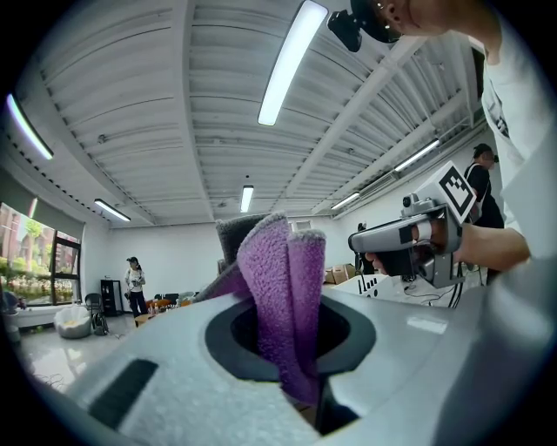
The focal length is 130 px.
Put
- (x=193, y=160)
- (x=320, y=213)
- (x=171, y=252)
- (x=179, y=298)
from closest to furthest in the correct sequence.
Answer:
(x=193, y=160) < (x=179, y=298) < (x=171, y=252) < (x=320, y=213)

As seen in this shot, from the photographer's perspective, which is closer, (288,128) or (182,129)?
(182,129)

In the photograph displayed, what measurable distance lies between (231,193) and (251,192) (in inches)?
32.63

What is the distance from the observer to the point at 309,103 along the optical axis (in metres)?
1.308

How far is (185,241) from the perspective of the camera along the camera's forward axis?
3.478 m

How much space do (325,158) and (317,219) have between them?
10.572ft

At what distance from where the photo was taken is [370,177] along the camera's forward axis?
131.93 inches

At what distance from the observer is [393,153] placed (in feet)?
7.252

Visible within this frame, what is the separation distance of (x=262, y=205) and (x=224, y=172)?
1.834 m

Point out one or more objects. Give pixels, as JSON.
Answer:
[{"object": "purple cloth", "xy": [281, 296]}]

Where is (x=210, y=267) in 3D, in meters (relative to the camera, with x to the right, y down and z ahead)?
(-2.209, 1.464, 3.553)

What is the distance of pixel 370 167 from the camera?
2.787 m

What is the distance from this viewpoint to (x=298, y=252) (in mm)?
77

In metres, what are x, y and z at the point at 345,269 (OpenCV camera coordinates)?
(1.933, 1.569, 3.755)

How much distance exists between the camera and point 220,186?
265.4 centimetres

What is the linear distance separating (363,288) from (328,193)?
3.131m

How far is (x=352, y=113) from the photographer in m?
1.310

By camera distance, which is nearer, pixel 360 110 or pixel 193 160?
pixel 360 110
